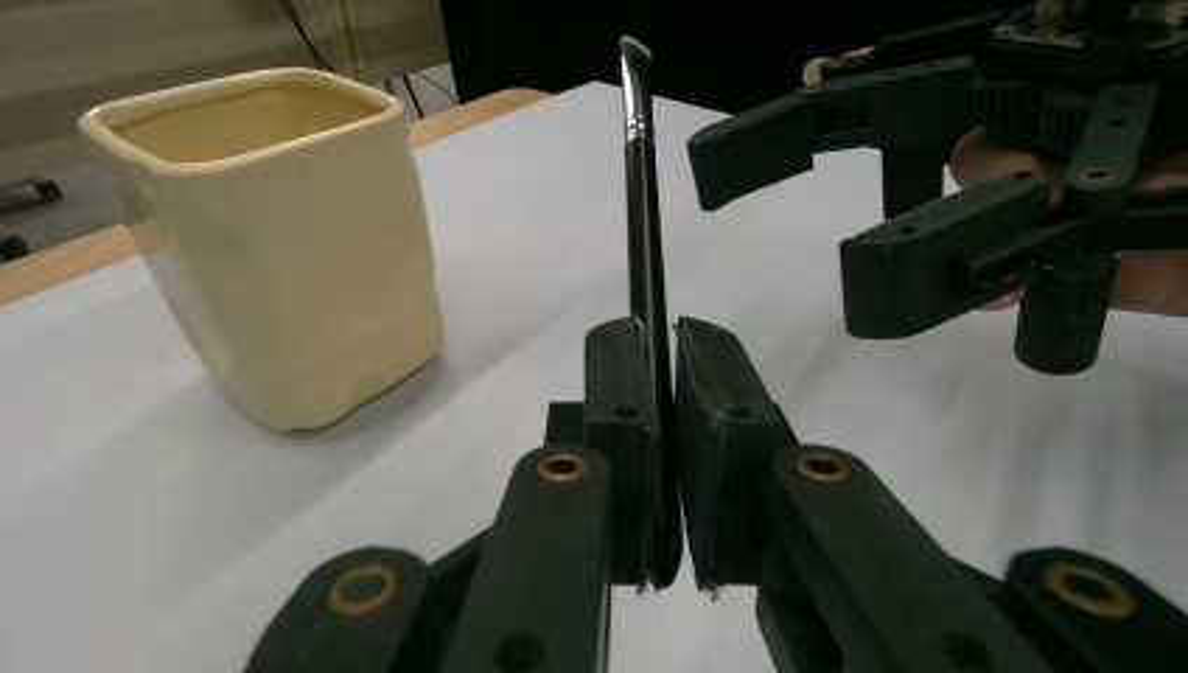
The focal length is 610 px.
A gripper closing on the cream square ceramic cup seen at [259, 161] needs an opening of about 9.8 cm.
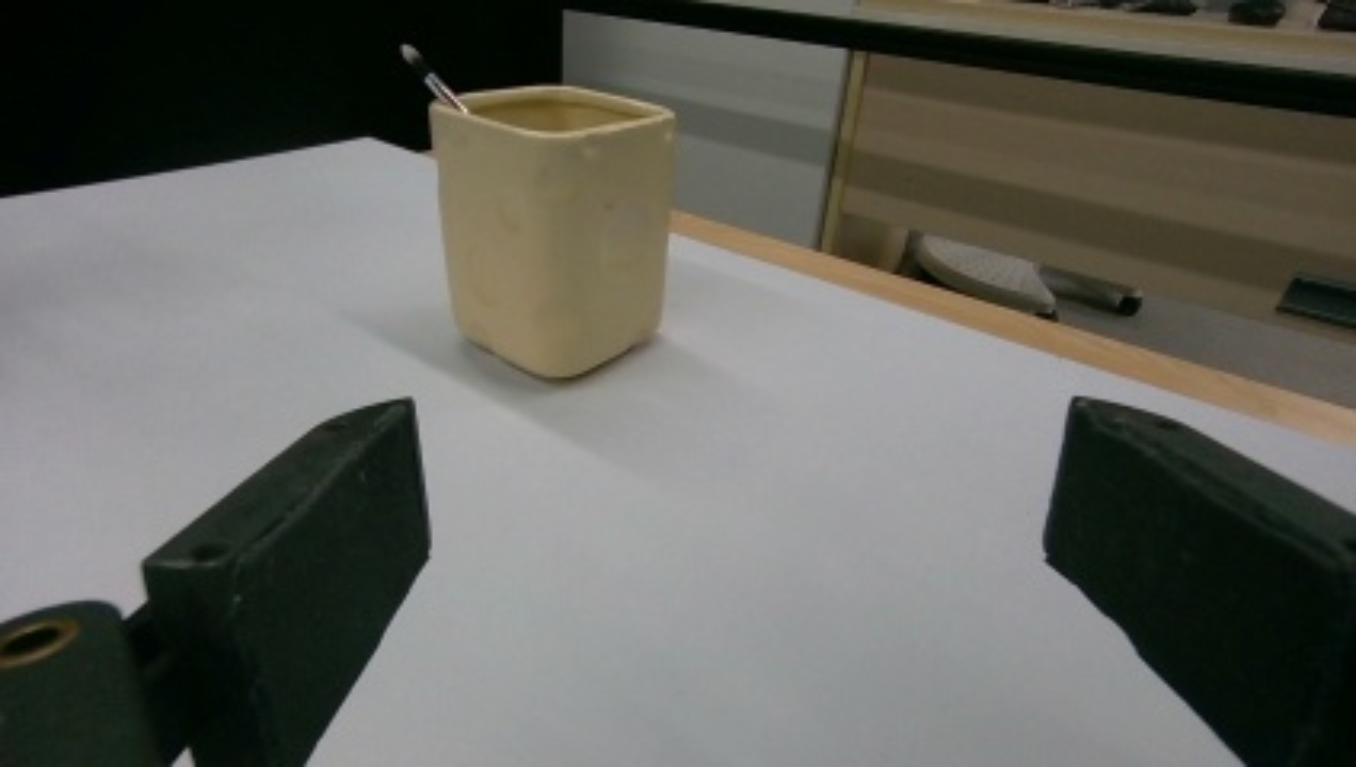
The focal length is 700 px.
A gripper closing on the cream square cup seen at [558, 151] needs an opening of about 9.6 cm.
